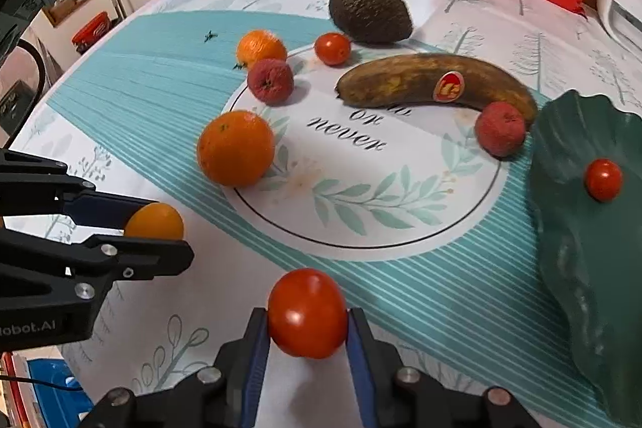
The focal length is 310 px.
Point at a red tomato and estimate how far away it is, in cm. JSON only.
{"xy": [307, 313], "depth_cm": 10.9}
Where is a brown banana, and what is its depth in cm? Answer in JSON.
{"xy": [432, 84], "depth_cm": 16.7}
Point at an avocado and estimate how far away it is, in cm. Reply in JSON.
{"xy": [368, 8], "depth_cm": 18.4}
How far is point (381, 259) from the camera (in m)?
0.150
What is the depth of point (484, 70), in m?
0.153
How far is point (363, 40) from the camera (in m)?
0.214
